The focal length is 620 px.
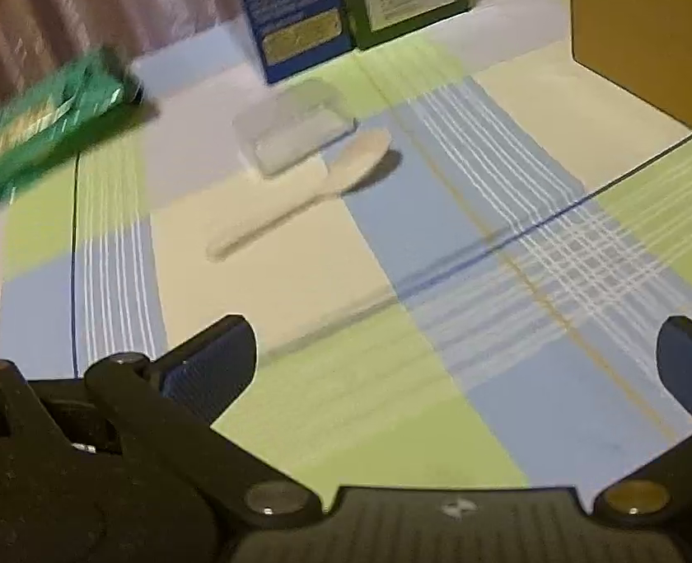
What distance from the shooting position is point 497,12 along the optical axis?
1.818ft

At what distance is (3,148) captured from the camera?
1.695ft

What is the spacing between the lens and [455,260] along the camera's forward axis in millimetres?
377

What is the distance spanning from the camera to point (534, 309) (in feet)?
1.116

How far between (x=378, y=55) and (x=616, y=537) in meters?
0.546

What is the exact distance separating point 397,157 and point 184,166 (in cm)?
18.4

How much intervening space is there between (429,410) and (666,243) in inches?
7.02

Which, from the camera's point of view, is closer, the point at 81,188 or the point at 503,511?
the point at 503,511

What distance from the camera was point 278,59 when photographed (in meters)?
0.536

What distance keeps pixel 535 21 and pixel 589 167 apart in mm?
219

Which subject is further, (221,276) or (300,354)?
(221,276)

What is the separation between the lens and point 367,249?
0.400 metres

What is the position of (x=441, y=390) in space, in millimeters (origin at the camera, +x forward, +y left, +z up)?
(324, -49, -59)

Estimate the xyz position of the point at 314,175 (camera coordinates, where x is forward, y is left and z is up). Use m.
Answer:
(0.457, 0.024, 0.079)

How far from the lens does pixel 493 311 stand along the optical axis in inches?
13.68

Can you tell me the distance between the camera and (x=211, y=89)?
1.879ft

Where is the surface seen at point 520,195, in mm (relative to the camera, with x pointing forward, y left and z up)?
(398, -116, 57)

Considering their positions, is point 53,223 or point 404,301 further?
point 53,223

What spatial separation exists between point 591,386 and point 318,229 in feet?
0.687

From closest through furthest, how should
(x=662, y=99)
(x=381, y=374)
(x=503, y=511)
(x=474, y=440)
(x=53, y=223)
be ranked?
(x=503, y=511)
(x=474, y=440)
(x=381, y=374)
(x=662, y=99)
(x=53, y=223)

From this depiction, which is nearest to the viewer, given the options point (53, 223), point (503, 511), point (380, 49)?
point (503, 511)

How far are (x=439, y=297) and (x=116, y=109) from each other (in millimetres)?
366

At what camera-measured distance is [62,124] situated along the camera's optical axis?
0.521 metres
